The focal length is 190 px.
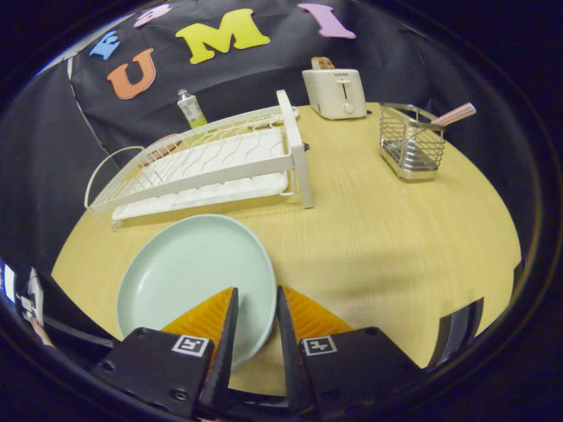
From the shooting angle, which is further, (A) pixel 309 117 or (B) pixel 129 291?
(A) pixel 309 117

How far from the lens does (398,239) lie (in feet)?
0.542

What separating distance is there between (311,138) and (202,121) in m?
0.349

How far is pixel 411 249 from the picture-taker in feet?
0.496

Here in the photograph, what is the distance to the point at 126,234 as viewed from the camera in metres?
0.248

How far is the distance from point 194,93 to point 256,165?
2.472 ft

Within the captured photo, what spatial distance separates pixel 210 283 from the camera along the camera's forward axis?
0.524ft

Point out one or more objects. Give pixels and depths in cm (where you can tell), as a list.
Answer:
- wire basket (410, 146)
- desk (378, 234): 17.5 cm
- plate (196, 278): 16.6 cm

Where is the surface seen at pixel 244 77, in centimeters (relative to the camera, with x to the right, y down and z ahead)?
(-12.5, -61.6, 55.3)

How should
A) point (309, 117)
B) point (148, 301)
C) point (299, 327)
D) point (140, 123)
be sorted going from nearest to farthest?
point (299, 327)
point (148, 301)
point (309, 117)
point (140, 123)

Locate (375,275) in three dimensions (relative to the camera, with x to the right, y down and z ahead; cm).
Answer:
(8.4, 6.3, 14.1)

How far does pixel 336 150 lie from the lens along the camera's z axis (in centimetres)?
31.7

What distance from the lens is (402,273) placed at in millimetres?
136

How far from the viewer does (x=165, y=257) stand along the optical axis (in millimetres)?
190

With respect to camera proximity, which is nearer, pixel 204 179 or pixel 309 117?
pixel 204 179

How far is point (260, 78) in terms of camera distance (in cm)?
56.4

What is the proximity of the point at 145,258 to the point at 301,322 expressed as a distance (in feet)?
0.663

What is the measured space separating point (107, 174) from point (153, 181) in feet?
2.426
